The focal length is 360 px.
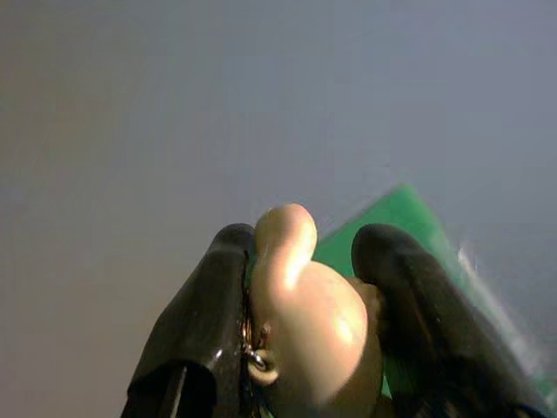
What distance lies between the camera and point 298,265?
0.238ft

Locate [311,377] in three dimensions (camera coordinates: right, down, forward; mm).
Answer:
(5, 29, 60)

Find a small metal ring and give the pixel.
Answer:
(258, 364)

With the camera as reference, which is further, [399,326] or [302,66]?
[302,66]

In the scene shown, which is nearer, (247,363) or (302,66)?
(247,363)

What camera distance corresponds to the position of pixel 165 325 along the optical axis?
0.201 feet

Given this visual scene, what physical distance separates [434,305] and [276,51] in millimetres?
392

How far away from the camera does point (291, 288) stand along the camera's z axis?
6.8 centimetres

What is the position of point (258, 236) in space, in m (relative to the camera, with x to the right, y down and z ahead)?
(-0.006, 0.007, 0.085)

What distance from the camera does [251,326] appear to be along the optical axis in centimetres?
6.9

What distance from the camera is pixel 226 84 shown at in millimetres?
413

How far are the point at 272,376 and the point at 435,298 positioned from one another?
1.28 inches

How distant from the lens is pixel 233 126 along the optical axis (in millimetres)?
434

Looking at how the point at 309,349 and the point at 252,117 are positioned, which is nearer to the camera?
the point at 309,349

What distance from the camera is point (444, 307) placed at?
0.203ft

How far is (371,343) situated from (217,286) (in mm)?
30

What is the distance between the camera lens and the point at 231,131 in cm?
43.7

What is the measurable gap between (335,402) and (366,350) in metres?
0.010
